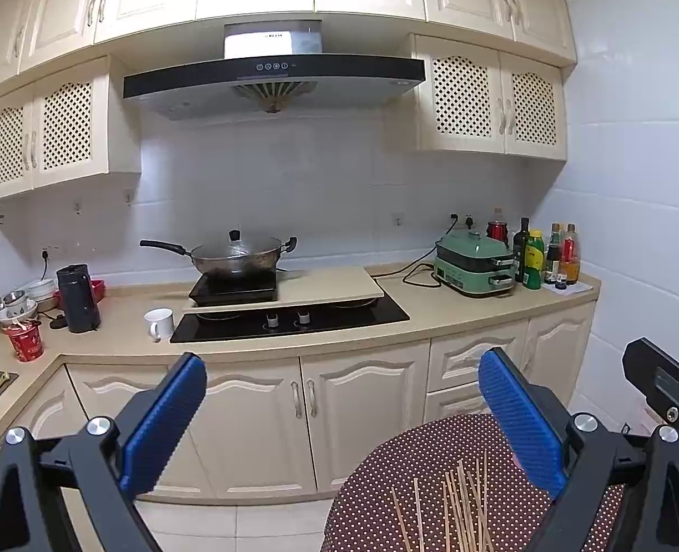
Q: Could you tell me how far apart the white mug at (160, 324) and the black hob at (291, 321) really are? Answer in inches.
A: ~16.3 in.
Q: Compare the depth of the cream kitchen counter at (452, 313) and the white mug at (160, 324); which is closer to the camera?
A: The white mug.
Q: dist the lidded wok at (235, 254) to the cream kitchen counter at (452, 313)? Answer in inches.
A: ~28.9 in.
Q: How far into the scene is the green cooker at (477, 260), counting from the camera? Answer in inches.
A: ~45.6 in.
Q: Is the separation between the lidded wok at (235, 254) and the camera under 30 in? True or false?
A: False.
